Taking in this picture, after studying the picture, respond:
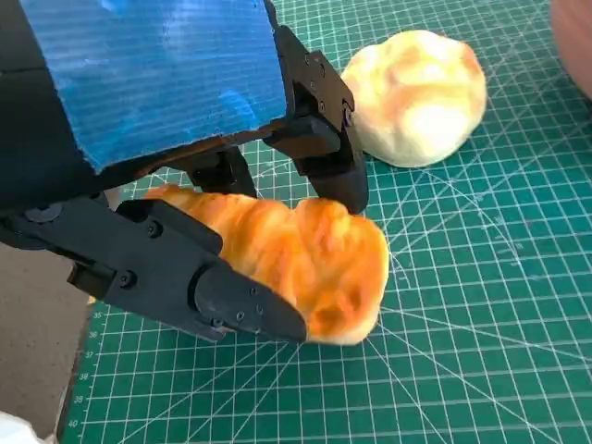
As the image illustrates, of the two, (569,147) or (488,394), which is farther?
(569,147)

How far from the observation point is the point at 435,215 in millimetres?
187

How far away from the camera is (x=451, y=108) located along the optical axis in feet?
0.574

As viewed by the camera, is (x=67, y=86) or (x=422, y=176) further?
(x=422, y=176)

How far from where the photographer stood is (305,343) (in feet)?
0.535

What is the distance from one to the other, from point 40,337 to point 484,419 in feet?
0.678

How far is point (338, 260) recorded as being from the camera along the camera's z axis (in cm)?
13.4

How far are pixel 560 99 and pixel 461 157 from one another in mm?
77

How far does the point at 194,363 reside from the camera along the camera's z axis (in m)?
0.165

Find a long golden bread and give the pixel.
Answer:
(305,261)

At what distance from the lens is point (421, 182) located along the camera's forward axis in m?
0.198

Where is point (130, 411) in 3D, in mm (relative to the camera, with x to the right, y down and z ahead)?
(-72, 82, 158)

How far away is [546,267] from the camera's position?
0.546ft

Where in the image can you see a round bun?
[422, 92]

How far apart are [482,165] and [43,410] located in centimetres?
24.9

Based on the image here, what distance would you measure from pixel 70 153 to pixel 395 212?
0.164 m

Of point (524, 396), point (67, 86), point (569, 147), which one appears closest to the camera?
point (67, 86)

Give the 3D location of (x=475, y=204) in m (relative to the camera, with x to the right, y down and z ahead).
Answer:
(0.094, -0.010, 0.188)

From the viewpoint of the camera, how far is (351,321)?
0.425 ft
